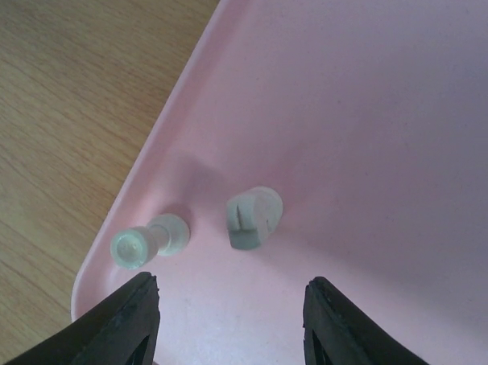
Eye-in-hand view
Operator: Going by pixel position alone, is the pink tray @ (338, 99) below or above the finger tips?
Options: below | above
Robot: above
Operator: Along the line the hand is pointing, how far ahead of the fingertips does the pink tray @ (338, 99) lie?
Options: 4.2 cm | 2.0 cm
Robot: 4.2 cm
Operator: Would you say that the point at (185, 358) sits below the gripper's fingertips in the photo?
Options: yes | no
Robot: yes
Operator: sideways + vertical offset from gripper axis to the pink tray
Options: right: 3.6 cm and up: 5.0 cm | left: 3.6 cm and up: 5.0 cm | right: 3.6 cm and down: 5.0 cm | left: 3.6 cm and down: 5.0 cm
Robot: right: 3.6 cm and up: 5.0 cm
